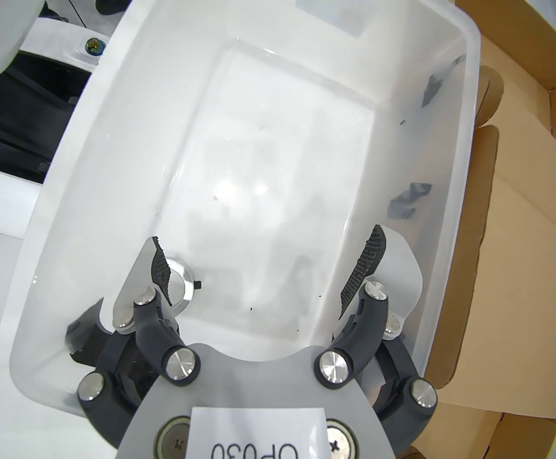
Q1. What is the direct line distance between the surface at (x=276, y=173) and the surface at (x=109, y=344)? Answer in a sentence.
A1. The estimated distance from the surface at (x=109, y=344) to the surface at (x=276, y=173) is 16.8 centimeters.

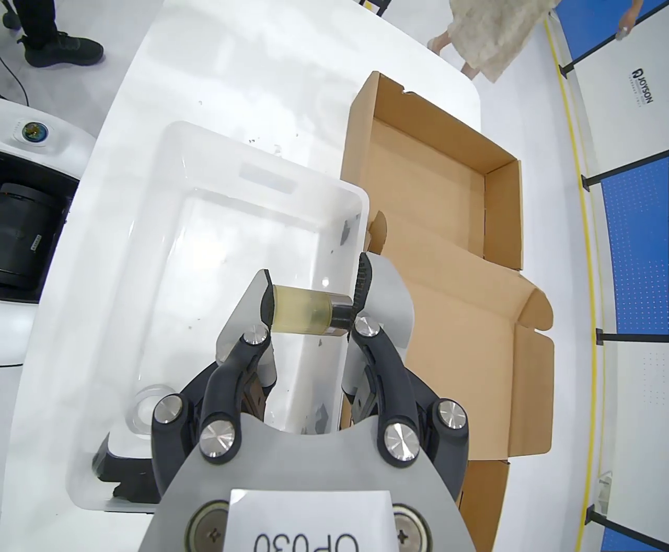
Q2. What is the direct line distance between the surface at (x=515, y=72) and the surface at (x=99, y=118)? Answer in a sentence.
A2. The estimated distance from the surface at (x=99, y=118) to the surface at (x=515, y=72) is 291.4 centimeters.

